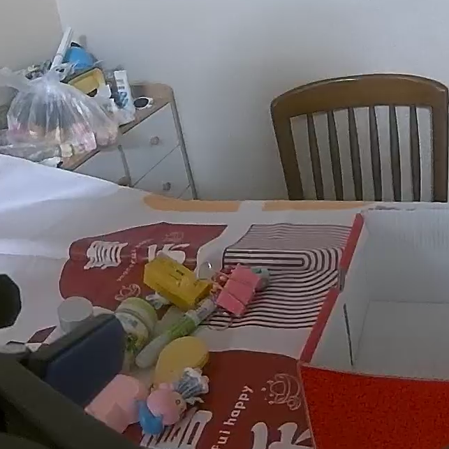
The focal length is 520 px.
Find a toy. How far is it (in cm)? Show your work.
Location: (165, 275)
Opposite edges: (146, 264), (201, 299)
Size in the image = sqrt((201 - 146)**2 + (299 - 264)**2) = 65 px
Actual size ~ 7.5 cm
Depth = focal length * actual size / size in the image = 520 * 7.5 / 65 = 60.0 cm
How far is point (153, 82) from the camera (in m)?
1.463
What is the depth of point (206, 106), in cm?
145.6
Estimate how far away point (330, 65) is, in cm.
131.5
